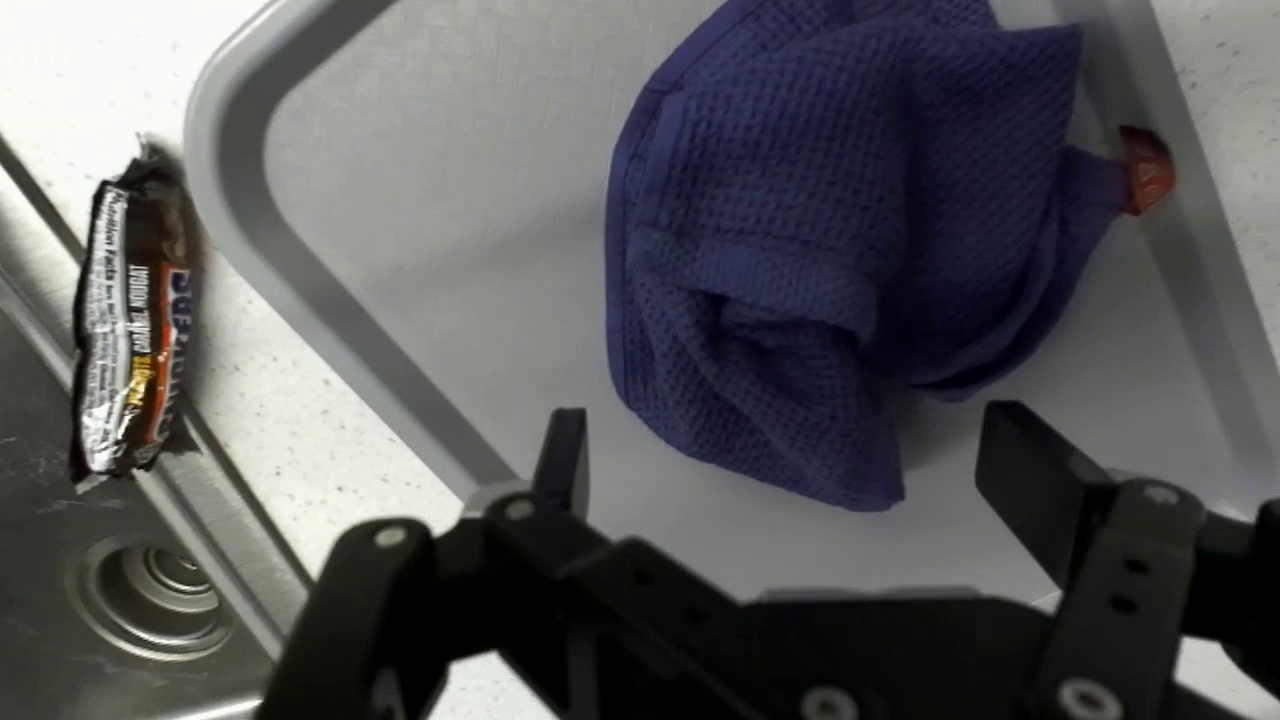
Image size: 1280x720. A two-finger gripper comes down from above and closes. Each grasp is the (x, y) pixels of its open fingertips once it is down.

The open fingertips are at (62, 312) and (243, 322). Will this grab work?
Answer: Yes

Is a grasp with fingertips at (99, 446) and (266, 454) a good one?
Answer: No

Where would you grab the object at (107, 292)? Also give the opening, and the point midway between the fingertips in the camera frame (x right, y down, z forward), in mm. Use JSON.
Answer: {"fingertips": [[49, 304], [253, 342]], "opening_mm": 77, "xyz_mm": [-193, -11, 286]}

